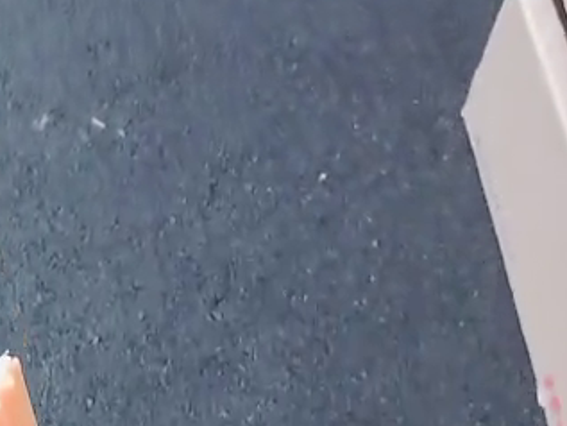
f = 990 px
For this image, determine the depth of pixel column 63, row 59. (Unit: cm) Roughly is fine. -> 27 cm
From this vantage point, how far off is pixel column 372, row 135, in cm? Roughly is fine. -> 26 cm
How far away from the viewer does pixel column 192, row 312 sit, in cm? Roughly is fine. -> 25 cm
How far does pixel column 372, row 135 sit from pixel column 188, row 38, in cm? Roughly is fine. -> 6 cm
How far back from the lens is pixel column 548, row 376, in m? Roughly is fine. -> 0.23 m
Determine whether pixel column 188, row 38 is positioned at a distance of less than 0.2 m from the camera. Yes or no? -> no
